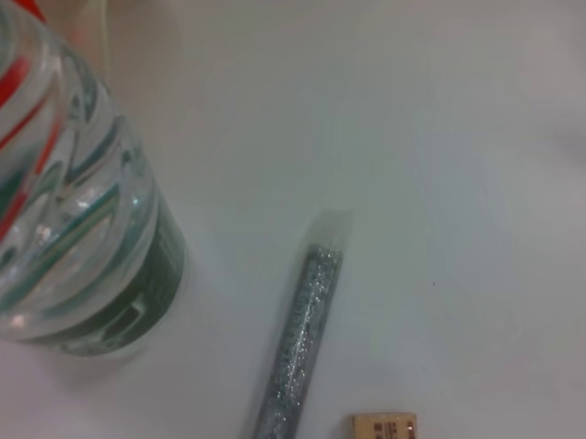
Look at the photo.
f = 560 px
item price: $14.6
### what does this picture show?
it shows a pale tabletop with a clear swirly glass-like object, a thin glittery grey stick and part of a small tan block.

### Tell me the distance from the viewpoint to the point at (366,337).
Roughly 212 mm.

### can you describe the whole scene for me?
a clear, shiny glass-like object with swirled ridges and streaks of red and green stands on the left of a plain whitish surface. a slim grey glittery stick lies near the middle, and a small tan block with dark markings pokes in at the bottom edge. the rest of the surface is mostly empty.

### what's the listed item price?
the item price is $14.6.

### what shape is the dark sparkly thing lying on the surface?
it's long, thin and straight, like a stick.

